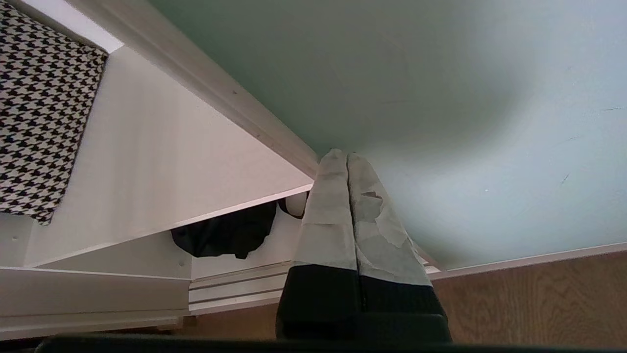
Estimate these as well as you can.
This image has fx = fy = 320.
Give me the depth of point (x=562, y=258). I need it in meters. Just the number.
0.719
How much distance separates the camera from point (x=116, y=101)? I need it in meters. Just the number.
0.668
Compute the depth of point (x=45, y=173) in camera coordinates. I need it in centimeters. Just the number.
60.5
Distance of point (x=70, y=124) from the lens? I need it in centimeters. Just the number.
64.9
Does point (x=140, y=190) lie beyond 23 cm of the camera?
Yes.
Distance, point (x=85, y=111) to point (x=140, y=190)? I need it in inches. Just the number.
11.6
